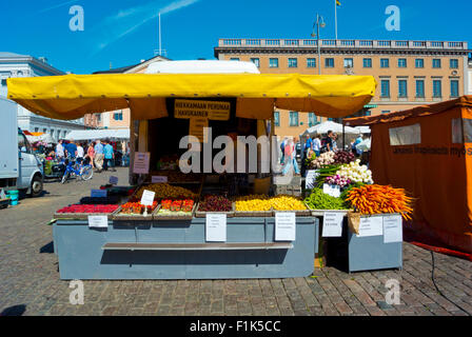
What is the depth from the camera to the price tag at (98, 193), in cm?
519.9
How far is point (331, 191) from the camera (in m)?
4.676
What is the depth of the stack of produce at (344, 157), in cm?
528.5
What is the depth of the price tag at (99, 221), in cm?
398.4
